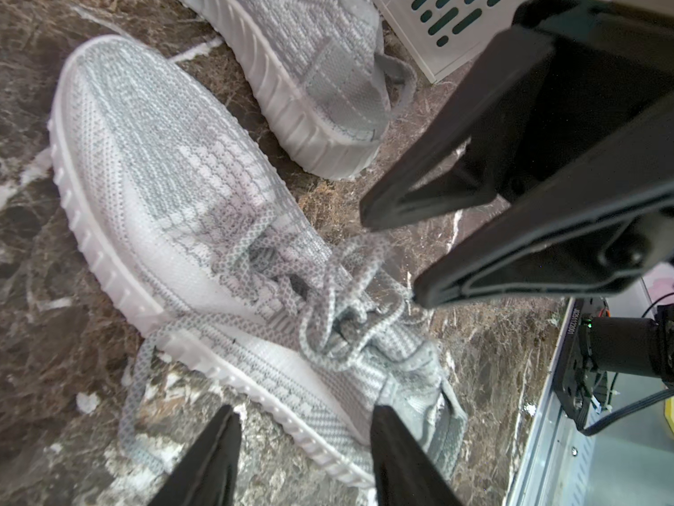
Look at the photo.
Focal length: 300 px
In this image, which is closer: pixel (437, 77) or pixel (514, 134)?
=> Pixel (514, 134)
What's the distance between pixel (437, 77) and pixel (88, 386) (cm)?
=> ~33.5 cm
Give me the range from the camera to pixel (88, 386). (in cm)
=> ~11.7 cm
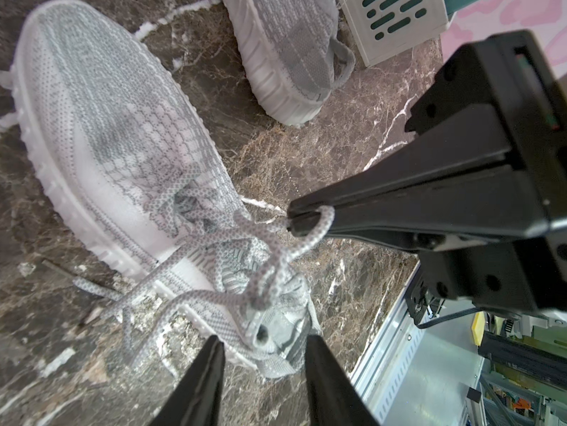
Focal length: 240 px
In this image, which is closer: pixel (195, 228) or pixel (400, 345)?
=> Pixel (195, 228)
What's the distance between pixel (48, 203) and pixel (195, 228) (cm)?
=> ~8.1 cm
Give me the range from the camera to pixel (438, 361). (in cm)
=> ~53.8 cm
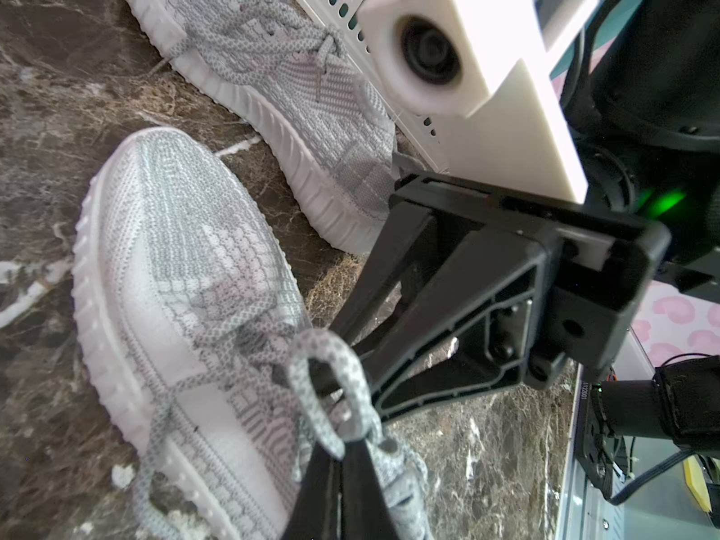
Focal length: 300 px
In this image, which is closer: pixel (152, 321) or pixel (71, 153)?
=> Pixel (152, 321)
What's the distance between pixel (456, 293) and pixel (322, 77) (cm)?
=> ~13.2 cm
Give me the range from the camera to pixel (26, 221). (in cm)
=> ~11.9 cm
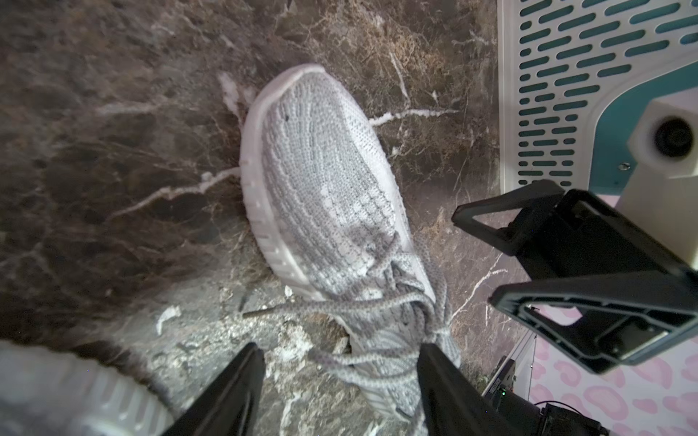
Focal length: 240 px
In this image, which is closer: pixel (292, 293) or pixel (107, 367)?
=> Pixel (107, 367)
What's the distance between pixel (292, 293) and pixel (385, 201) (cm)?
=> ~7.6 cm
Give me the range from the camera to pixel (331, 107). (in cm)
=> ~11.5 cm
